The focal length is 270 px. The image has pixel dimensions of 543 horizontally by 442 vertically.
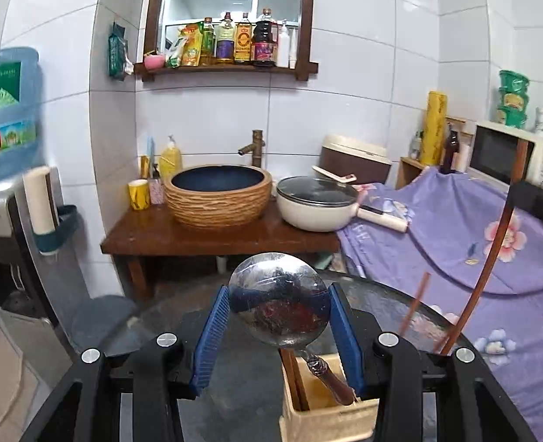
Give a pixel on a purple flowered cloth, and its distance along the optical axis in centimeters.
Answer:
[458,236], 77.7 centimeters

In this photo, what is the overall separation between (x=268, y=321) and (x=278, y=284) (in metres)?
0.018

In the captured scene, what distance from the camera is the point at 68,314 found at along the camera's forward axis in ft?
2.352

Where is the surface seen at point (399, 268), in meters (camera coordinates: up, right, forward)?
(-0.156, 0.415, 0.792)

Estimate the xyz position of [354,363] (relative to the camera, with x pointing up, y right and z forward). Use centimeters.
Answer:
(-4.4, 2.5, 7.1)

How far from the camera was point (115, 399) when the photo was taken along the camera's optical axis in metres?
0.061

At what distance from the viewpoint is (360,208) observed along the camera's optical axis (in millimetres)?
840

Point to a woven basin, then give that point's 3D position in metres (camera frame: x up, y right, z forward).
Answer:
(218, 197), at (0.068, -0.156, 0.772)

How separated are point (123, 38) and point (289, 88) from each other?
725 mm

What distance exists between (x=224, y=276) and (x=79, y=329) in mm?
607

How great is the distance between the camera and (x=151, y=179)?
3.357 feet

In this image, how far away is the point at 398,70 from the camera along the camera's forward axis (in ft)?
3.477

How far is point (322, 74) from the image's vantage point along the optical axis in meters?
1.049

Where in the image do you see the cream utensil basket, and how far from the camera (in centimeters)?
[323, 419], 21.7 centimeters

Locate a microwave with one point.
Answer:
[510, 153]

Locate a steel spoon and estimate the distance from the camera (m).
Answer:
(279, 306), 0.114 m

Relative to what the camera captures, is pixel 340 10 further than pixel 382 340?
Yes

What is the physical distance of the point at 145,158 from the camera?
3.434 feet

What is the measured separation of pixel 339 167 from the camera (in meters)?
0.999

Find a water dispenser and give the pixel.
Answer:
[1, 205]

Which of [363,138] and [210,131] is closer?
[210,131]

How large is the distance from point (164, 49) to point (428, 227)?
128.1 centimetres

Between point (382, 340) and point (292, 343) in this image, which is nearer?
point (382, 340)
